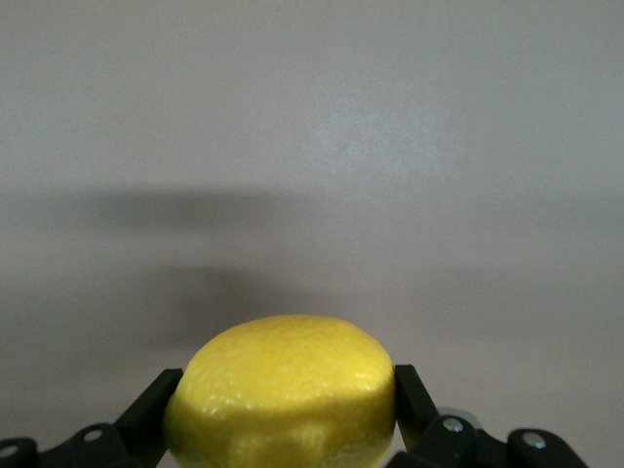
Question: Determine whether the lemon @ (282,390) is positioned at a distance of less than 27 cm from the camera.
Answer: Yes

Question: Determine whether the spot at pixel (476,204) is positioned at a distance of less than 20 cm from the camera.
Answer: No

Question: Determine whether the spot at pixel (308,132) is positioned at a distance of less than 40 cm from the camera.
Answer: Yes

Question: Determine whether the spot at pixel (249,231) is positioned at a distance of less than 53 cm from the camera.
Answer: Yes

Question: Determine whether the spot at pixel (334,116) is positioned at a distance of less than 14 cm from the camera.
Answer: No

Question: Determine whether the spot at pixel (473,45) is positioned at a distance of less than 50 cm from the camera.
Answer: Yes

